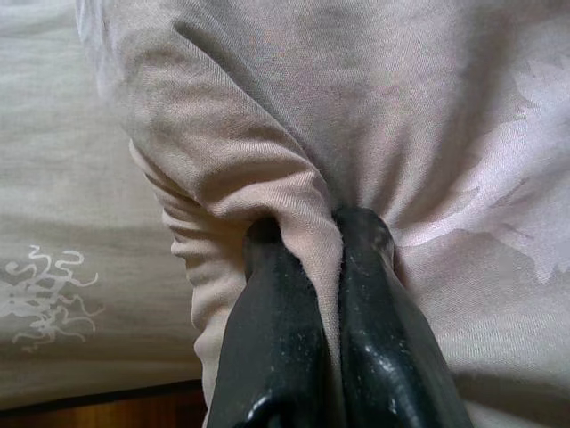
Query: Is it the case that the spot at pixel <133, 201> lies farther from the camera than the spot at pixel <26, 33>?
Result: No.
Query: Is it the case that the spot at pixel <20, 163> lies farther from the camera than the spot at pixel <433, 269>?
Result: Yes.
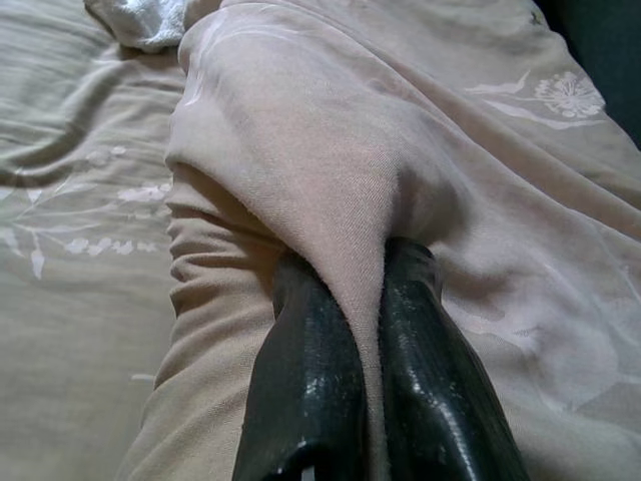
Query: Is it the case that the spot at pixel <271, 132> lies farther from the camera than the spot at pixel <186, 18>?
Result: No.
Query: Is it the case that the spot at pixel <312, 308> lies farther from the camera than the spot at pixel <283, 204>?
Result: No.
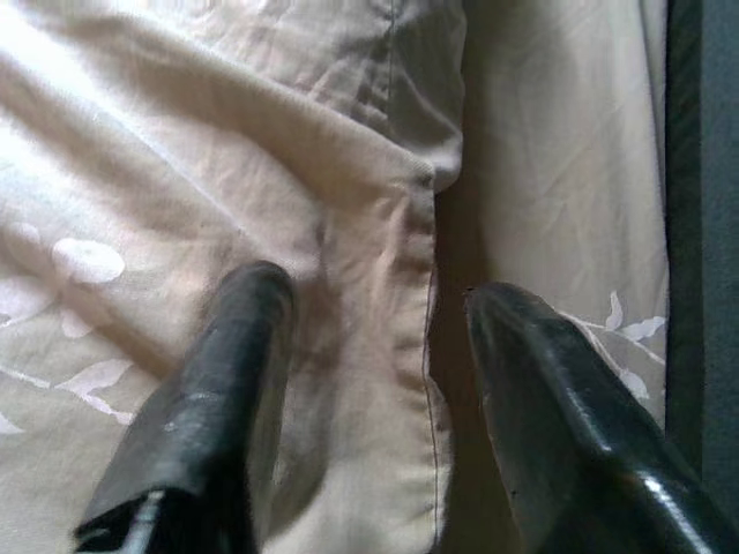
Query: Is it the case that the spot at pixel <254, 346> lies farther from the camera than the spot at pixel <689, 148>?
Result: No.
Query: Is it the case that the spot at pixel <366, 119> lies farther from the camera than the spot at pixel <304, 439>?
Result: Yes.
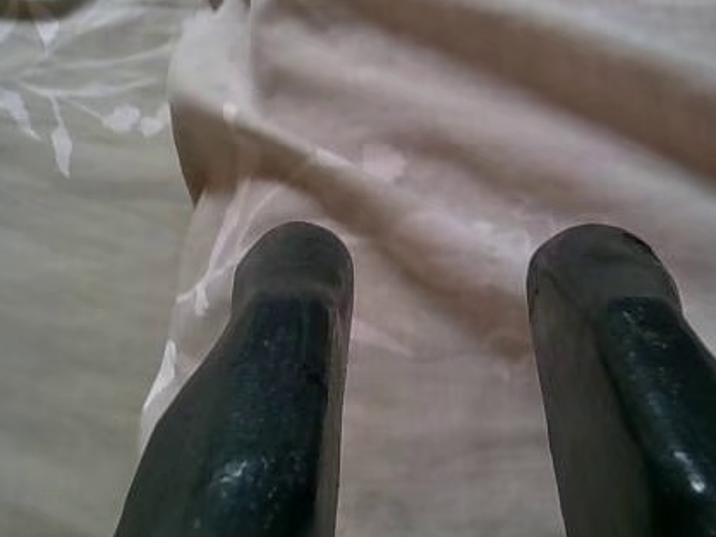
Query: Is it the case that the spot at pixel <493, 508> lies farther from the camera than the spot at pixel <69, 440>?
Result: No.
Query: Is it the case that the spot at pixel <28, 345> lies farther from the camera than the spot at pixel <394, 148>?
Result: Yes.
